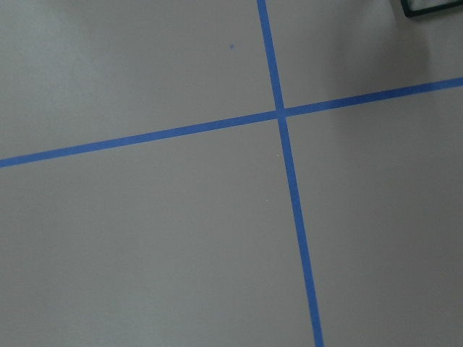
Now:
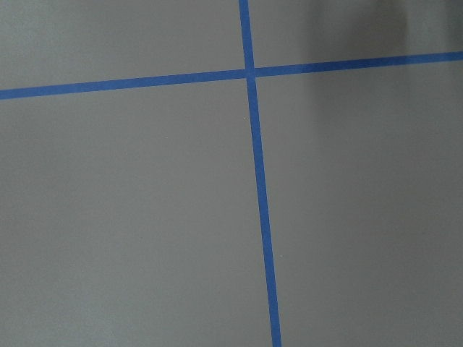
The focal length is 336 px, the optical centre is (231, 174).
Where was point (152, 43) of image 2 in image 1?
[190, 95]
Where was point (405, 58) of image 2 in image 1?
[430, 85]
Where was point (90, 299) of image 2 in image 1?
[150, 327]
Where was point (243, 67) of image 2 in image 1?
[274, 109]
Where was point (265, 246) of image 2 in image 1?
[306, 273]
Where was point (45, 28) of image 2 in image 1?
[99, 91]
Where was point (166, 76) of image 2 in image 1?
[205, 124]
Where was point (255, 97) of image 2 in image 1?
[286, 135]
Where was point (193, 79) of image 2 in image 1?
[229, 124]
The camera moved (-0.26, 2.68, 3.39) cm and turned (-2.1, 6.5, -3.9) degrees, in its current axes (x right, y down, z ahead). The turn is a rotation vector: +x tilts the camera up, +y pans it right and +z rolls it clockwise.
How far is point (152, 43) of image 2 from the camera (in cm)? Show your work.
In image 1: (190, 95)
Lens distortion: small
Corrected for the turn = (190, 95) rotated by (2.1, -6.5, 3.9) degrees = (156, 76)
Shift in y = 76 - 43 = 33 px
Pixels from centre = 76 - 174 = -98 px
Depth = (focal length * move down - pixels from centre * move ahead) / shift = (336 * 2.68 - (-98) * 3.39) / 33 = (900.48 - (-332.22)) / 33 = 1232.7 / 33 = 37.4 cm
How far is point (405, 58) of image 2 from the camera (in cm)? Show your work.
In image 1: (430, 85)
Lens distortion: small
Corrected for the turn = (430, 85) rotated by (2.1, -6.5, 3.9) degrees = (389, 89)
Shift in y = 89 - 58 = 31 px
Pixels from centre = 89 - 174 = -85 px
Depth = (focal length * move down - pixels from centre * move ahead) / shift = (336 * 2.68 - (-85) * 3.39) / 31 = (900.48 - (-288.15)) / 31 = 1188.63 / 31 = 38.3 cm
